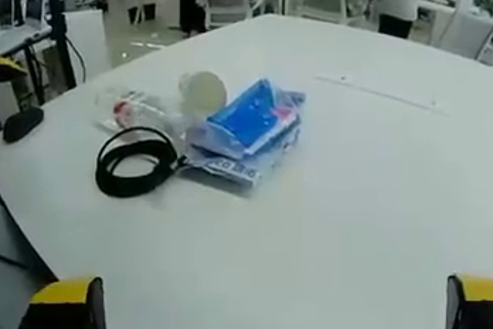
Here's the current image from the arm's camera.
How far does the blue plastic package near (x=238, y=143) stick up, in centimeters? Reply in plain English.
The blue plastic package near (x=238, y=143) stands 5.2 cm high.
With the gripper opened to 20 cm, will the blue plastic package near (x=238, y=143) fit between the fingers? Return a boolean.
True
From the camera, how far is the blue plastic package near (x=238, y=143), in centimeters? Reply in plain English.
From where the picture was taken, the blue plastic package near (x=238, y=143) is about 34.5 cm away.
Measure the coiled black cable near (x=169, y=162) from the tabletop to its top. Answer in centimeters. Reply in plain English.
In this pose, the height of the coiled black cable near (x=169, y=162) is 1.6 cm.
